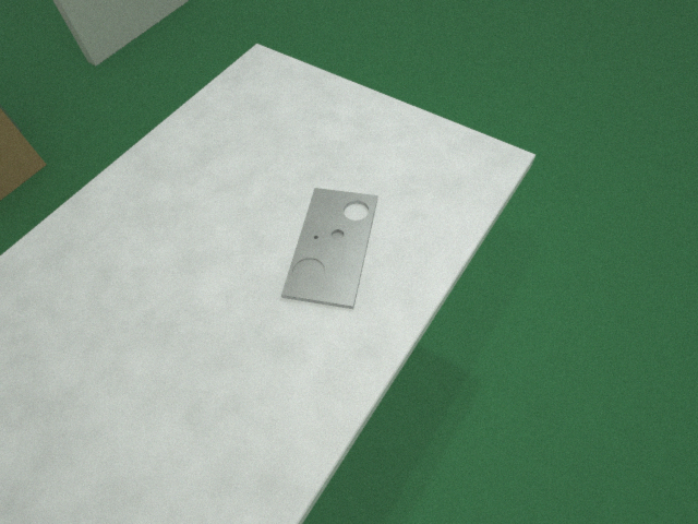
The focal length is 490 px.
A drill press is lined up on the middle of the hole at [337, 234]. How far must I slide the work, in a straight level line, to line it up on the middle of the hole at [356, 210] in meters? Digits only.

0.06

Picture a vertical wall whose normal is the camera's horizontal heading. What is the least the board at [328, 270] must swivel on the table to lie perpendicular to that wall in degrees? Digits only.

16

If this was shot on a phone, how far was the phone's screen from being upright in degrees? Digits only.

58

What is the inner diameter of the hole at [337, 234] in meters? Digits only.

0.02

